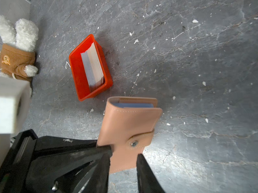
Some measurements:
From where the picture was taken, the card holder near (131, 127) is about 0.13 m away.
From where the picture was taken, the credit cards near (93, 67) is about 0.24 m away.
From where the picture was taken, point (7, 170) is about 0.09 m away.
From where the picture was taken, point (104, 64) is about 0.26 m away.
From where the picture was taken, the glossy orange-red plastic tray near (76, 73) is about 0.28 m away.
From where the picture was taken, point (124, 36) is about 0.26 m away.
